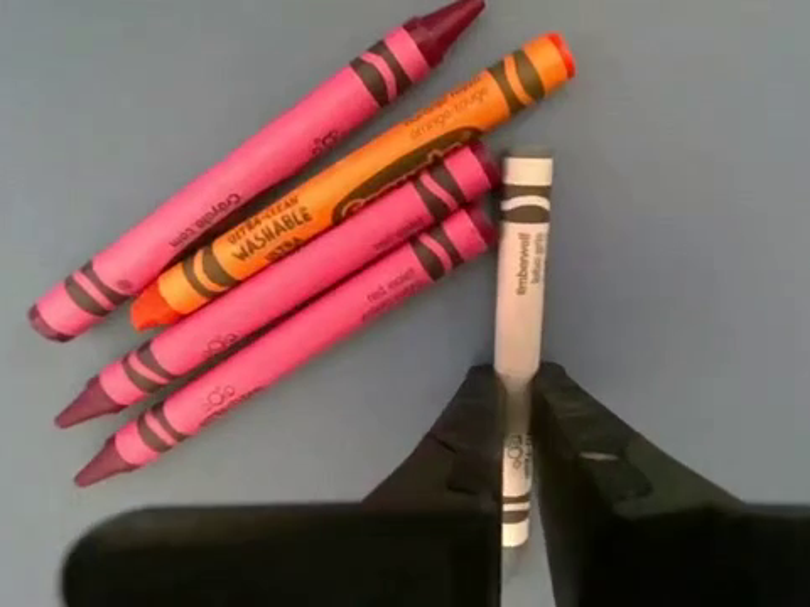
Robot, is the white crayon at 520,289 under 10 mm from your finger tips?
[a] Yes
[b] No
[b]
